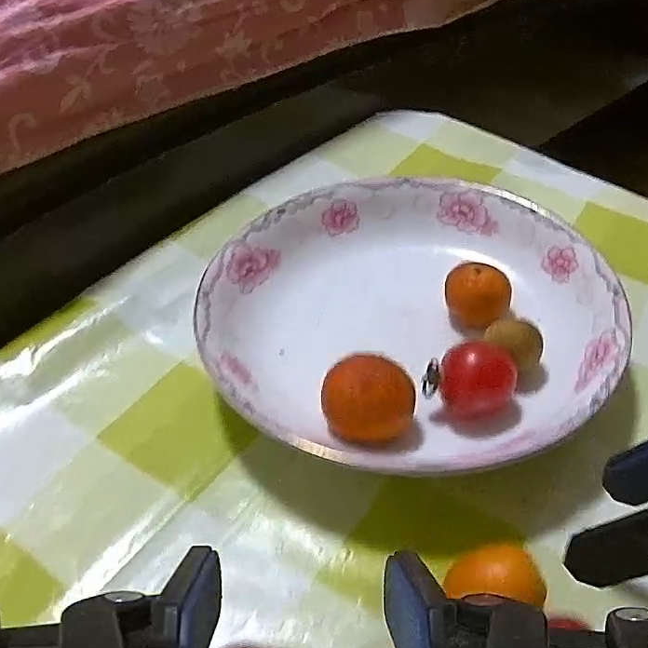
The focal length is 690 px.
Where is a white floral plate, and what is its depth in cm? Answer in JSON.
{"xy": [298, 242], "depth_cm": 32.9}
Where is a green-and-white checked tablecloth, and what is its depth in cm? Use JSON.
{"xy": [0, 465], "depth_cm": 27.0}
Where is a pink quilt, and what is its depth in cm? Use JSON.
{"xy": [19, 0], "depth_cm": 27.2}
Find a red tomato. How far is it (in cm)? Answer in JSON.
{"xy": [477, 377], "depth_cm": 24.9}
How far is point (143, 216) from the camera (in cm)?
35.1
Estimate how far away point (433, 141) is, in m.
0.413
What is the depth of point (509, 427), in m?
0.259
